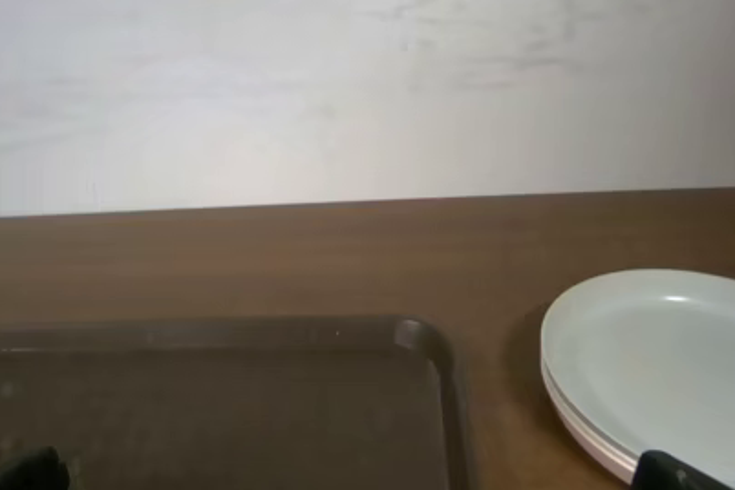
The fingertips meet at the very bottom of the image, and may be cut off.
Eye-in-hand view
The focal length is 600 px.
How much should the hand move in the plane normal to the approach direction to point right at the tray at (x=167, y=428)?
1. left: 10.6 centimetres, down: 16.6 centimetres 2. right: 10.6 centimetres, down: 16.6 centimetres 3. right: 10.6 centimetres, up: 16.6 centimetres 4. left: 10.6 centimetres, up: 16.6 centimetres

1

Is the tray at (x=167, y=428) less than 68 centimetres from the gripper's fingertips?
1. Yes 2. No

1

